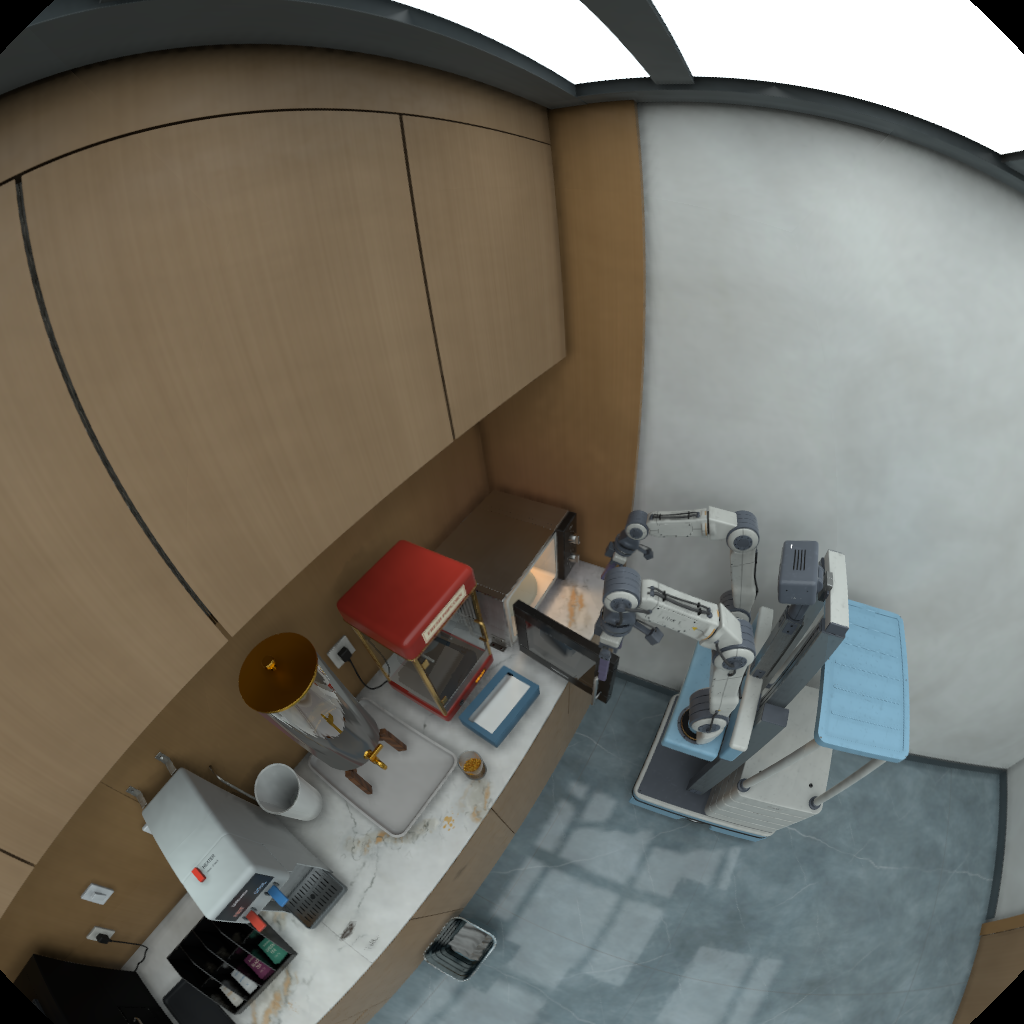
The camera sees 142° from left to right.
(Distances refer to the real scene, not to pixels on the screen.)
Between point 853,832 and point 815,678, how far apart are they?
0.970 metres

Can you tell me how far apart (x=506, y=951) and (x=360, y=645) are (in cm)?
149.9

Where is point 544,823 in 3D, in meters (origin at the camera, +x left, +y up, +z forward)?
(-0.148, -1.422, 1.515)

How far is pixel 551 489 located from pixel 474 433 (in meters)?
0.346

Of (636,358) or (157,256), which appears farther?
(636,358)

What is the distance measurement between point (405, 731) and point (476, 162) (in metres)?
1.480

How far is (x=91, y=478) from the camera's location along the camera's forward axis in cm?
26.2

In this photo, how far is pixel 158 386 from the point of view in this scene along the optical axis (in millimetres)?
309

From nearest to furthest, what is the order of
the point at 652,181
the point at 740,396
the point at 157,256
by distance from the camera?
the point at 157,256
the point at 652,181
the point at 740,396

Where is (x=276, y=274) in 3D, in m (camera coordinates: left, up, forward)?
(0.285, 0.287, 0.387)

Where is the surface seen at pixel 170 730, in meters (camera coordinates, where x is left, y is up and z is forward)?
(0.809, -0.518, 0.645)

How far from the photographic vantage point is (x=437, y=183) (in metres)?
0.538

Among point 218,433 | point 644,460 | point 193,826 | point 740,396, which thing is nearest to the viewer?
point 218,433

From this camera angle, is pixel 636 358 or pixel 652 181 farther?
pixel 636 358

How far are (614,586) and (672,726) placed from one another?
650 mm

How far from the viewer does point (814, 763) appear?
1015 mm

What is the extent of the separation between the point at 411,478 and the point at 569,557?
649 mm

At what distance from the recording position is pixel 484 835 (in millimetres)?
998

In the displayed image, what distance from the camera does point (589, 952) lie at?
99.1 cm

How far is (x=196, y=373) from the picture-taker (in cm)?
34.5

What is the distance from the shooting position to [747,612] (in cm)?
110.1

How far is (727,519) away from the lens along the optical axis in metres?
0.972

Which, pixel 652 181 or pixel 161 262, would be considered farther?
pixel 652 181
